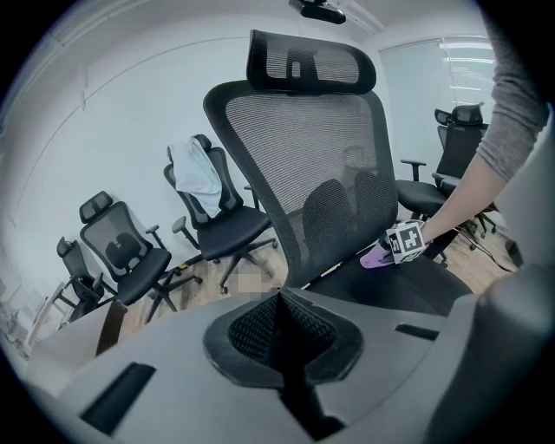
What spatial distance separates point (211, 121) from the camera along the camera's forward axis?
0.610ft

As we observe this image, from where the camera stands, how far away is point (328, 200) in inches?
11.38

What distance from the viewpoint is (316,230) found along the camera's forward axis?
291 millimetres

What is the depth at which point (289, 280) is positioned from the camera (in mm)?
294

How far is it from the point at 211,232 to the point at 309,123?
2.933 feet

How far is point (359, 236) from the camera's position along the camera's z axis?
350 millimetres

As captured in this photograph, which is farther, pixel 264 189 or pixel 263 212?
pixel 263 212

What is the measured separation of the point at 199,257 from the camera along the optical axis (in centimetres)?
132.3

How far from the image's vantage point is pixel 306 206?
0.901ft

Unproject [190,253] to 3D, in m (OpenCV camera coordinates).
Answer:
(-0.951, 0.324, 1.265)

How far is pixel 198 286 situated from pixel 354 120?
148.0 cm

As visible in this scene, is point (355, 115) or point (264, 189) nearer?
point (264, 189)

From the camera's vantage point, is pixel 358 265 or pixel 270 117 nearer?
pixel 270 117

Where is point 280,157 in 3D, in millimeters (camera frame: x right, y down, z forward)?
(6, -133, 243)

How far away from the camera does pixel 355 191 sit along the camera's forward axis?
0.309 m

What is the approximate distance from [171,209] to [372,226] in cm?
143.2

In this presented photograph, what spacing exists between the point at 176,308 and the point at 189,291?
191mm
